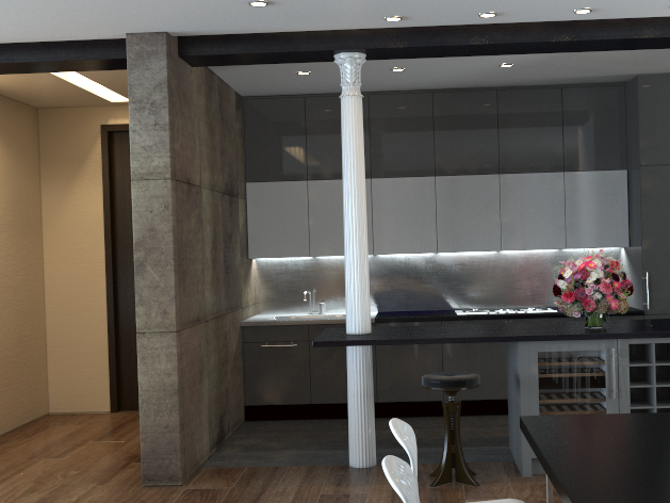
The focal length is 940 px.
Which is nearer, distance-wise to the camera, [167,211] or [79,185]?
[167,211]

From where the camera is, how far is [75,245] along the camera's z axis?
9343 mm

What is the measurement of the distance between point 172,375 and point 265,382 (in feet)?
7.59

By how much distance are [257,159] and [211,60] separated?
227 cm

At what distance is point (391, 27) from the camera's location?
628 cm

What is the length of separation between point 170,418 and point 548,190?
14.0 feet

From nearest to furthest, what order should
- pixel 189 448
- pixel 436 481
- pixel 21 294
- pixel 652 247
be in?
pixel 436 481
pixel 189 448
pixel 652 247
pixel 21 294

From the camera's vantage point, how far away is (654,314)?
8251 millimetres

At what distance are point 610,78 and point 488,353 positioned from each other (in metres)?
2.71

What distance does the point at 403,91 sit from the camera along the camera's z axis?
8873 mm

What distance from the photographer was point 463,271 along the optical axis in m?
9.15

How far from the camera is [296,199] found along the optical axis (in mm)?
8918

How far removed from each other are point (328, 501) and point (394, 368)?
2.79 m

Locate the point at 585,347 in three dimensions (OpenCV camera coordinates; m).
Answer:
(1.64, 0.63, 6.11)

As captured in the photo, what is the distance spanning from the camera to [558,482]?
10.4ft

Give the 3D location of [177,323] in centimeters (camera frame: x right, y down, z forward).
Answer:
(-104, 48, 630)

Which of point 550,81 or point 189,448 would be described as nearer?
point 189,448

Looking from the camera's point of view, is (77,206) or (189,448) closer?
(189,448)

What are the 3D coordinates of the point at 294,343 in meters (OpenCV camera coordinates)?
(-0.36, 0.83, 8.51)

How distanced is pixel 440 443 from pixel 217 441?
1738 mm

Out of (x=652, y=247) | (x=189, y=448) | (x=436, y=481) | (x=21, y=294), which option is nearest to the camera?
(x=436, y=481)

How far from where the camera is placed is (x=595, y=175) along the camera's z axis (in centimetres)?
868

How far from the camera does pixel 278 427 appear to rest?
323 inches
